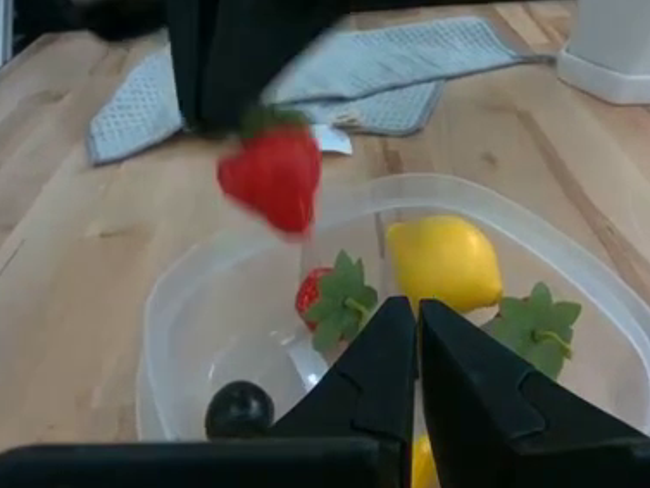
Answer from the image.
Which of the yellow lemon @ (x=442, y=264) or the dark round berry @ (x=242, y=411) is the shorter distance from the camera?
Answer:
The dark round berry
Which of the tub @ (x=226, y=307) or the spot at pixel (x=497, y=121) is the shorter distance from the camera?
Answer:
The tub @ (x=226, y=307)
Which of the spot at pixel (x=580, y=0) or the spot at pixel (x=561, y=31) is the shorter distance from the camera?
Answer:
The spot at pixel (x=580, y=0)
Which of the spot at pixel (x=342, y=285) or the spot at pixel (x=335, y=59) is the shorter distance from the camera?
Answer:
The spot at pixel (x=342, y=285)
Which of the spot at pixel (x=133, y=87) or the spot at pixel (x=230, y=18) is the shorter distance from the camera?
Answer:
The spot at pixel (x=230, y=18)
